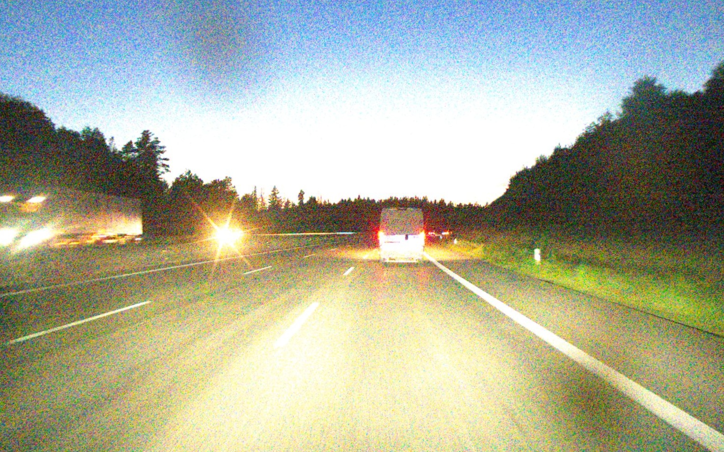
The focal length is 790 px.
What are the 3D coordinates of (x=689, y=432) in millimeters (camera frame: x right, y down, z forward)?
(2569, 1547, 6130)

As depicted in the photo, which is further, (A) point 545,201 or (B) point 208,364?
(A) point 545,201

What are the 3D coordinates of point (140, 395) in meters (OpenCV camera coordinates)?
(-2.06, 1.50, 7.42)

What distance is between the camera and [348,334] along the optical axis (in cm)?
1179

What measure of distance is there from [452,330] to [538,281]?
1331 cm

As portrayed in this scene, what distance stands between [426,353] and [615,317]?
19.2 ft

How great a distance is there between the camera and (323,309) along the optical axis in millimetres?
15523

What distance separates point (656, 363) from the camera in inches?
373

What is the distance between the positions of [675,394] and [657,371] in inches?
51.0

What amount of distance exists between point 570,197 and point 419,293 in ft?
152

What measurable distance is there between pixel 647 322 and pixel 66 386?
32.6ft

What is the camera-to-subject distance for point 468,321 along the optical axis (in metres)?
13.7

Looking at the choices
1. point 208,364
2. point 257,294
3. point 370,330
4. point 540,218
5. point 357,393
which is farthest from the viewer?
point 540,218

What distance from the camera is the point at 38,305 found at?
15.9 meters

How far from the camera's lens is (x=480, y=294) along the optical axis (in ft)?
64.3

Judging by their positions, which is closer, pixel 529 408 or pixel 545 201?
pixel 529 408

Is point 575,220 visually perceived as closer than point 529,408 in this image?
No

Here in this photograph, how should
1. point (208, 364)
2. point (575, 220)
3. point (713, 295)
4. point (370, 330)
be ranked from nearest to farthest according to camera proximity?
1. point (208, 364)
2. point (370, 330)
3. point (713, 295)
4. point (575, 220)

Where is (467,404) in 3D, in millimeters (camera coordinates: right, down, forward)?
(955, 1544, 7159)

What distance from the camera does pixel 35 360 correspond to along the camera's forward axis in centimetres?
931

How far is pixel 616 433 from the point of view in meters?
6.10

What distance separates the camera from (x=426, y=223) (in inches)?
1322

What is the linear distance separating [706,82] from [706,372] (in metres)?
70.5
